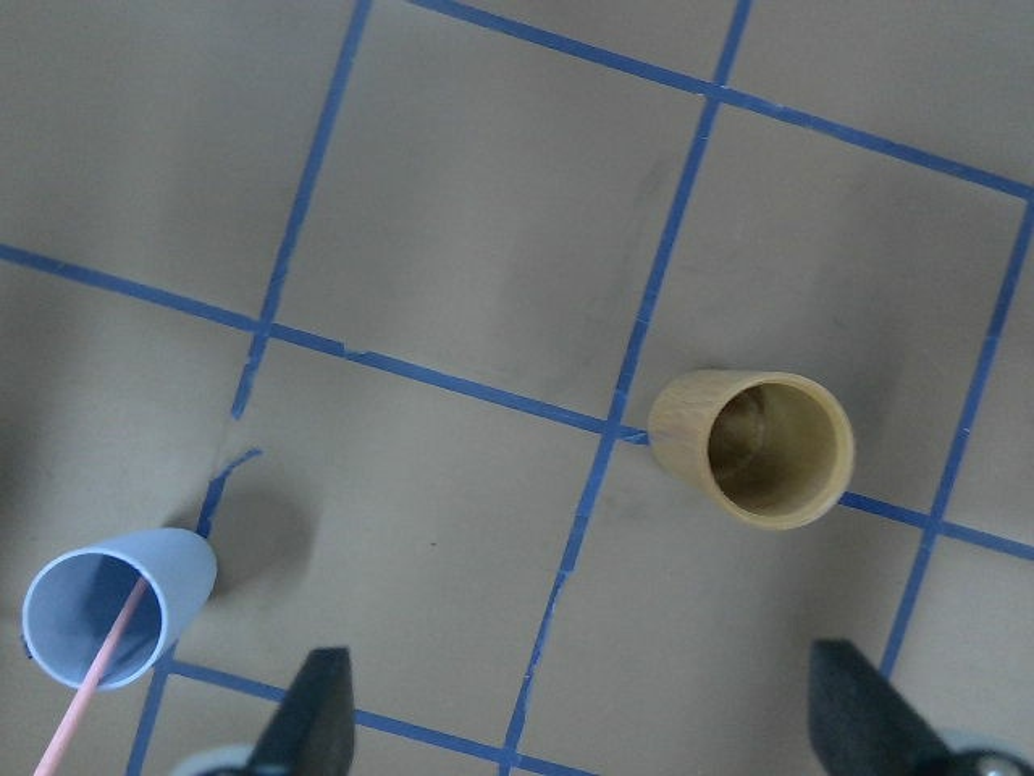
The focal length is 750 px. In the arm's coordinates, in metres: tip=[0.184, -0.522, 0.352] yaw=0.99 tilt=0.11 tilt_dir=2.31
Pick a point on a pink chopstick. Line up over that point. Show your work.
Pink chopstick: at (70, 723)
Where the gripper would land: (526, 481)
Offset right in the picture ≈ -0.242 m
Offset up in the picture ≈ -0.106 m
Picture right, in the arm's axes = (cos(yaw), sin(yaw)) = (cos(0.99), sin(0.99)) = (0.549, 0.836)
Picture up, in the arm's axes = (-sin(yaw), cos(yaw)) = (-0.836, 0.549)
Move = offset right * picture right + offset up * picture up = -0.242 * (0.549, 0.836) + (-0.106) * (-0.836, 0.549) = (-0.044, -0.261) m
New position = tip + move = (0.184, -0.522) + (-0.044, -0.261) = (0.140, -0.783) m
Length of the move = sqrt((-0.044)^2 + (-0.261)^2) = 0.265 m
Already lined up (within 0.02 m)? 0.265 >= 0.02, so no
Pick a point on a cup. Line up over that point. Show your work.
Cup: at (76, 597)
Where the gripper would land: (526, 481)
Offset right in the picture ≈ -0.273 m
Offset up in the picture ≈ -0.056 m
Picture right, in the arm's axes = (cos(yaw), sin(yaw)) = (cos(0.99), sin(0.99)) = (0.549, 0.836)
Picture up, in the arm's axes = (-sin(yaw), cos(yaw)) = (-0.836, 0.549)
Move = offset right * picture right + offset up * picture up = -0.273 * (0.549, 0.836) + (-0.056) * (-0.836, 0.549) = (-0.103, -0.259) m
New position = tip + move = (0.184, -0.522) + (-0.103, -0.259) = (0.081, -0.781) m
Length of the move = sqrt((-0.103)^2 + (-0.259)^2) = 0.279 m
Already lined up (within 0.02 m)? 0.279 >= 0.02, so no
